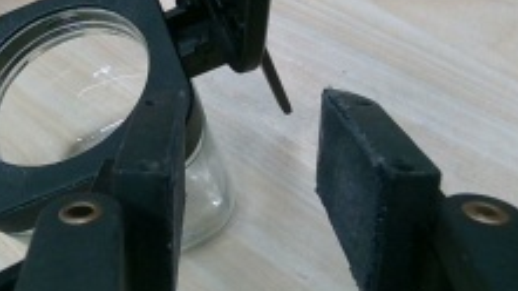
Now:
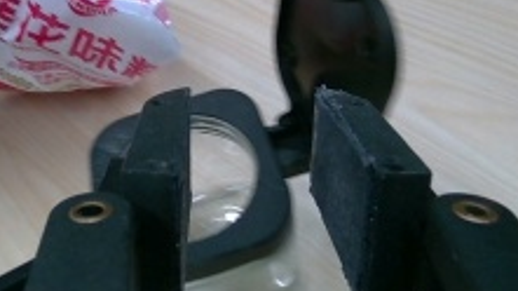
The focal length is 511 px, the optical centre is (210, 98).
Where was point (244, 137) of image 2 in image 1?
[138, 30]
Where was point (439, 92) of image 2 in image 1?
out of view
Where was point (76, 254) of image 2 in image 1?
on the gripper
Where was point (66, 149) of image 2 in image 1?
out of view
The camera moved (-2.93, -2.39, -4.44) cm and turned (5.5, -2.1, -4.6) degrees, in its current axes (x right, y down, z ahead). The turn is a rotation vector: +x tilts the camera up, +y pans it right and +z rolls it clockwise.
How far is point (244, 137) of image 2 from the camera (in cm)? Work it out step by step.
Same point in image 1: (138, 30)
Lens distortion: small
With the camera's turn undone = (138, 30) rotated by (-5.5, 2.1, 4.6) degrees = (161, 75)
Shift in x = 161 - 244 = -83 px
Pixels from centre = 161 - 210 = -49 px
Depth = (focal length * move right - pixels from centre * move ahead) / shift = (511 * (-2.93) - (-49) * (-4.44)) / (-83) = (-1497.23 - 217.56) / (-83) = -1714.79 / (-83) = 20.7 cm
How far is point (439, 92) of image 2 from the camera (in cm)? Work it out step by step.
Same point in image 1: out of view, so can't triangulate
Estimated depth ~ 29.8 cm
